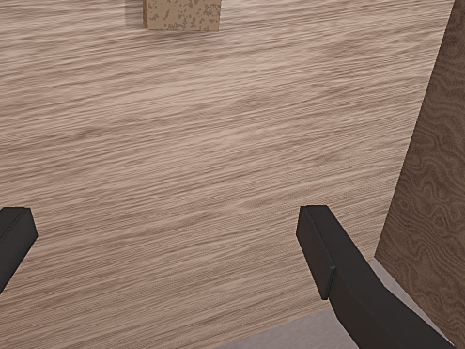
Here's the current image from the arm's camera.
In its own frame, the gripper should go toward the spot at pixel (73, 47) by 12cm to the left and 1cm up.
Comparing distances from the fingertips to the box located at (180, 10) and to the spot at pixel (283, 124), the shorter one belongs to the box located at (180, 10).
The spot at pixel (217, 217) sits 43cm from the gripper's fingertips.
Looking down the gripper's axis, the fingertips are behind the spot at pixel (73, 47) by 27cm.
